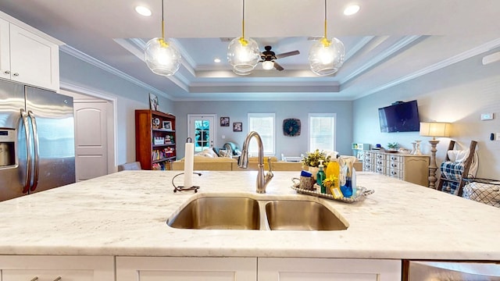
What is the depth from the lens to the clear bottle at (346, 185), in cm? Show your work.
Edge pixels: (346, 175), (348, 198)
Actual size across the line of sight ≈ 11.8 cm
Size in the image = √((348 − 346)² + (198 − 175)²) = 23 px
Focal length ≈ 210 px
Depth = focal length × actual size / size in the image = 210 × 11.8 / 23 = 107.7 cm
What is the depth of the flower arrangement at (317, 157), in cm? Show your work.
Edge pixels: (302, 163), (327, 154)
Actual size across the line of sight ≈ 17.1 cm
Size in the image = √((327 − 302)² + (163 − 154)²) = 27 px
Depth = focal length × actual size / size in the image = 210 × 17.1 / 27 = 133.0 cm
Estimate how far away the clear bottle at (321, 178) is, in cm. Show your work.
Edge pixels: (321, 159), (321, 193)
Actual size across the line of sight ≈ 19.0 cm
Size in the image = 193 − 159 = 34 px
Depth = focal length × actual size / size in the image = 210 × 19.0 / 34 = 117.4 cm
